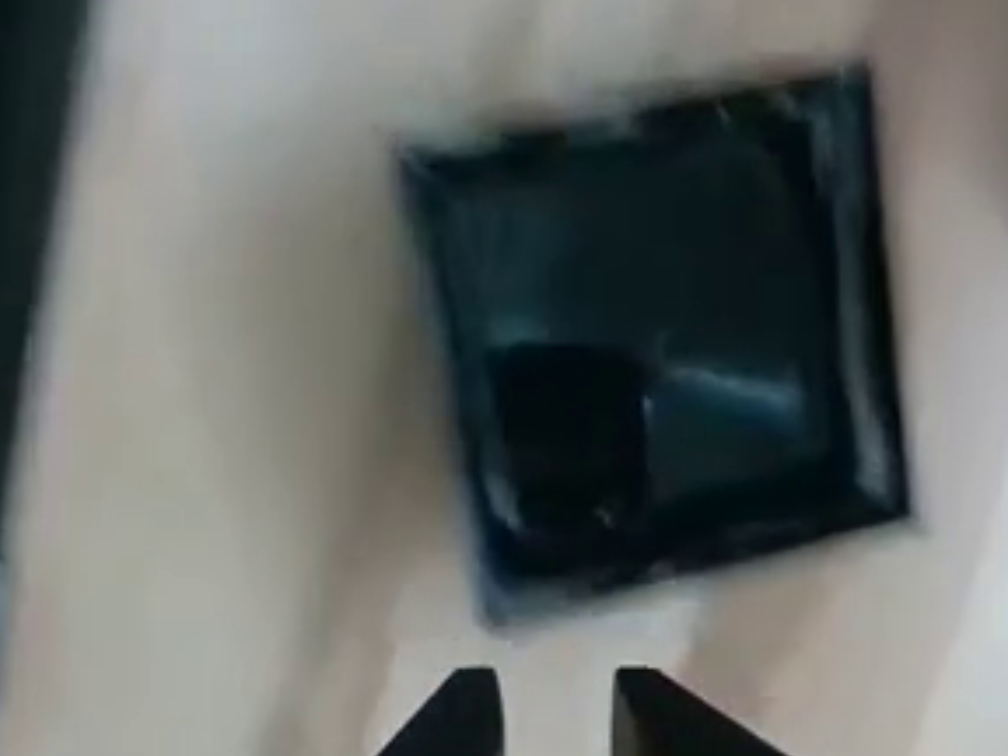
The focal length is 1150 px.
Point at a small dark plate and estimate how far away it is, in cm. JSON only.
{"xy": [656, 239], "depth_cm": 14.4}
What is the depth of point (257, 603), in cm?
15.6
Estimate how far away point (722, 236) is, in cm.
14.5
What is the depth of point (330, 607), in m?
0.158
